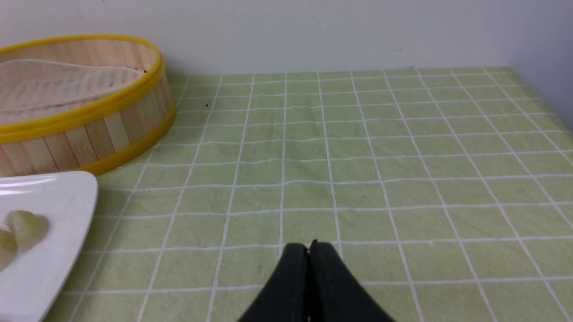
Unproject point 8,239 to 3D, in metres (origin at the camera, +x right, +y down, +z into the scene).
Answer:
(-0.230, 0.058, 0.327)

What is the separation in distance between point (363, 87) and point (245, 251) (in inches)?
12.94

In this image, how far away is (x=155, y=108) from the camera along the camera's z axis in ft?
1.510

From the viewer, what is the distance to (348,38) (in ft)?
1.908

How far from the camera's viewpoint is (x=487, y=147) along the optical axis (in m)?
0.433

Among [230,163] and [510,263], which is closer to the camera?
[510,263]

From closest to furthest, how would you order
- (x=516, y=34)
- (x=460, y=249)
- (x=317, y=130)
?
(x=460, y=249) → (x=317, y=130) → (x=516, y=34)

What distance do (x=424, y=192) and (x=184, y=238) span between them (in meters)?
0.220

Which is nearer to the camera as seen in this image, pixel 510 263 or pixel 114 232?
pixel 510 263

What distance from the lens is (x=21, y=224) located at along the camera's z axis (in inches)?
13.29

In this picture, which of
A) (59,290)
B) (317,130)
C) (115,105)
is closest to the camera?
(59,290)

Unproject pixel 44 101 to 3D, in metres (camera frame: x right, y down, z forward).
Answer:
(-0.309, -0.083, 0.503)

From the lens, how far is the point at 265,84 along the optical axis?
1.933ft

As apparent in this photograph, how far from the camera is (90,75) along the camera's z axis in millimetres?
565

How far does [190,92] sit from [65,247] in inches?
11.81

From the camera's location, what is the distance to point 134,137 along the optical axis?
17.23 inches

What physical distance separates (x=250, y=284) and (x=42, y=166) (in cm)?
24.3

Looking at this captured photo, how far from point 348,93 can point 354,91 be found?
12 millimetres

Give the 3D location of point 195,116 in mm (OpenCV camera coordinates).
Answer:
(-126, -67, 516)

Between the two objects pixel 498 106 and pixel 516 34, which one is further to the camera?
pixel 516 34

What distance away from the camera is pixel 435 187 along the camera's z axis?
0.383 metres

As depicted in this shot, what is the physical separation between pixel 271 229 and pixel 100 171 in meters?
0.200

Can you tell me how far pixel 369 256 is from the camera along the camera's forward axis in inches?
12.53
